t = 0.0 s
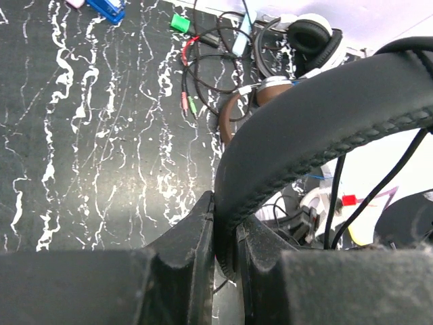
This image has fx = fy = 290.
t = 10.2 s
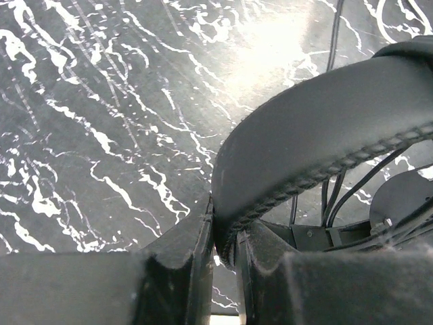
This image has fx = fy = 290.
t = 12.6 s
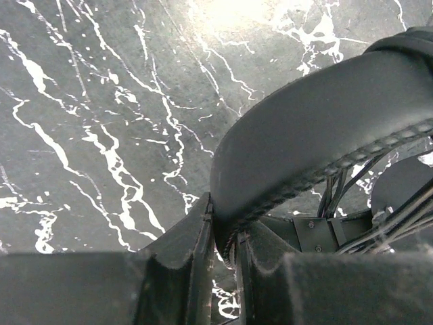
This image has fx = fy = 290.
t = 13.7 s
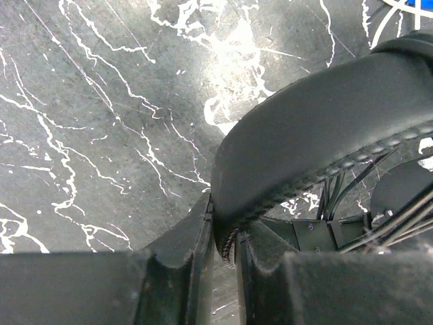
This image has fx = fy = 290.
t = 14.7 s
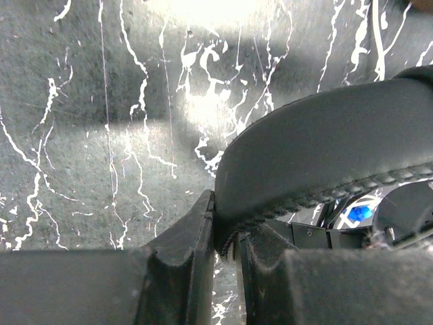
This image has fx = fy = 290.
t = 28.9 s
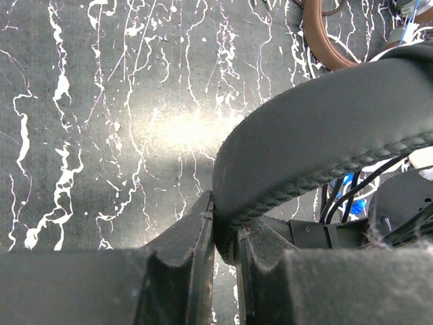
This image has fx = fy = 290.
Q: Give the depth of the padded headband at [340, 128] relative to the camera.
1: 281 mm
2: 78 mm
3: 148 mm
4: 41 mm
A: 2
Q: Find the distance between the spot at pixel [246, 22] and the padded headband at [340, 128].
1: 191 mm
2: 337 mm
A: 2
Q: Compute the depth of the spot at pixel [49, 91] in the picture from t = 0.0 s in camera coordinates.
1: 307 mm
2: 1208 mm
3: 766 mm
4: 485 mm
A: 4
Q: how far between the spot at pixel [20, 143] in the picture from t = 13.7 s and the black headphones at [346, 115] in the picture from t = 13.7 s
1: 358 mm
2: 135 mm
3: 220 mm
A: 3
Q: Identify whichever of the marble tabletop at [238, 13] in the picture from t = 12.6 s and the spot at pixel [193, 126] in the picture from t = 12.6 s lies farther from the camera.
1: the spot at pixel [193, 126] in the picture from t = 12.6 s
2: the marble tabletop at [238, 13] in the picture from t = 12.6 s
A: 1
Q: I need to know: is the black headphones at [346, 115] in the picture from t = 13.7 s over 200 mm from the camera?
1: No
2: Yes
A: 1
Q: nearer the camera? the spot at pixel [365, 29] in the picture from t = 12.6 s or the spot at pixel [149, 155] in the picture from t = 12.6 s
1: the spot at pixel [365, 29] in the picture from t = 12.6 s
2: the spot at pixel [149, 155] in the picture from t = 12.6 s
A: 1
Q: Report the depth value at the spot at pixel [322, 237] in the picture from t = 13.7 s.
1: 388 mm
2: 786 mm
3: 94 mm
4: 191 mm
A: 4
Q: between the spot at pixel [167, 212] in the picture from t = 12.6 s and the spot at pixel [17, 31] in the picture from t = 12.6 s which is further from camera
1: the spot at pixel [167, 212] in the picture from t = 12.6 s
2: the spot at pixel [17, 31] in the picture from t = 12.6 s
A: 1
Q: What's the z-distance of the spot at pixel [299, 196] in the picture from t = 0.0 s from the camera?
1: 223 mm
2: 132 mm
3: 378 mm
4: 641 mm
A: 4
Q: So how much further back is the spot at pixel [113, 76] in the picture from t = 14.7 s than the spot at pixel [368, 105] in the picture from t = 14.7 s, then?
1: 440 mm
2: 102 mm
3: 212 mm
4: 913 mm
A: 2
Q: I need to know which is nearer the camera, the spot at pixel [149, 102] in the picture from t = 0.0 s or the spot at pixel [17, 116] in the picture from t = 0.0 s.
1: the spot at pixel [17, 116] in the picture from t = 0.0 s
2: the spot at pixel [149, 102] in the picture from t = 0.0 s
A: 1
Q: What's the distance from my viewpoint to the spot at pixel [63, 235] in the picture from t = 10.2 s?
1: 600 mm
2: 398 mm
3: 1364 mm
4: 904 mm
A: 2
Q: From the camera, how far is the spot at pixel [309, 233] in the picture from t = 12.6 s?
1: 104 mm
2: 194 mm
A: 2
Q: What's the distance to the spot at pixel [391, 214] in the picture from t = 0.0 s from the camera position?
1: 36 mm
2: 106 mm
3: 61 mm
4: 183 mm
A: 4
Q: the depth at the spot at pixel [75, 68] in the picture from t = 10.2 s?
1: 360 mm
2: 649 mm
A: 1
